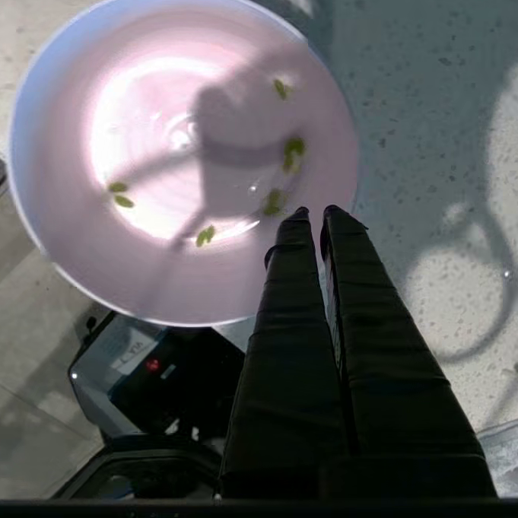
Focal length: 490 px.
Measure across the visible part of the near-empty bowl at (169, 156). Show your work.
Actual size ≈ 11.6 cm
Edge pixels: (61, 274), (291, 25)
Size in the image = √((291 − 61)² + (274 − 25)²) = 339 px
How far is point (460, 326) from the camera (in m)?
0.260
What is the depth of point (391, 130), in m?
0.216
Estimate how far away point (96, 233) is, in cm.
19.7
